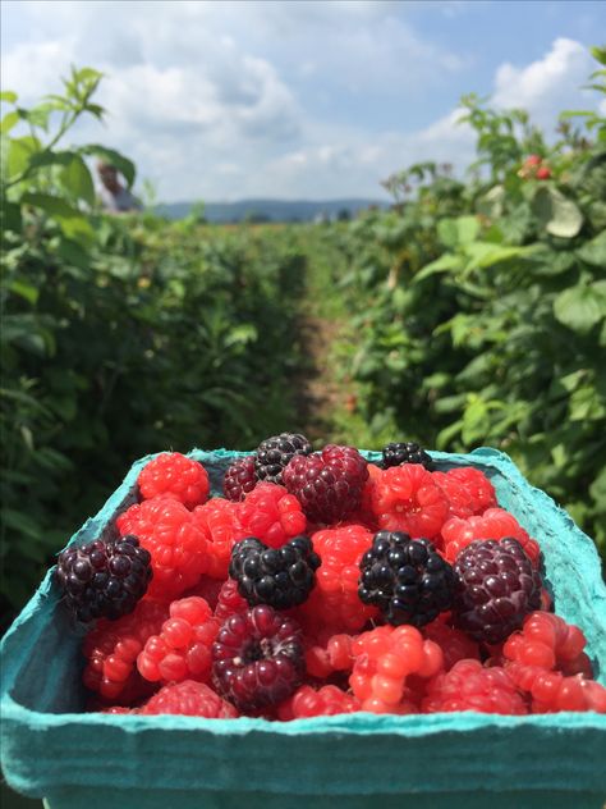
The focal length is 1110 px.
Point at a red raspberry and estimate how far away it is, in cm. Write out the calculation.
Position in the image: (120, 652)
Edge pixels: (100, 695), (147, 599)
Size in the image = √((147 - 100)² + (695 - 599)²) = 107 px
Actual size ≈ 1.9 cm
Depth = focal length · actual size / size in the image = 1110 · 1.9 / 107 = 19.7 cm
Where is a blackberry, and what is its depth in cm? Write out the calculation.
Position in the image: (494, 589)
Edge pixels: (485, 641), (505, 536)
Size in the image = √((505 - 485)² + (641 - 536)²) = 107 px
Actual size ≈ 1.9 cm
Depth = focal length · actual size / size in the image = 1110 · 1.9 / 107 = 19.7 cm
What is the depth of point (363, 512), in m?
0.219
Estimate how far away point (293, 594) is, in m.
0.196
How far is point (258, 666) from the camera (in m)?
0.186
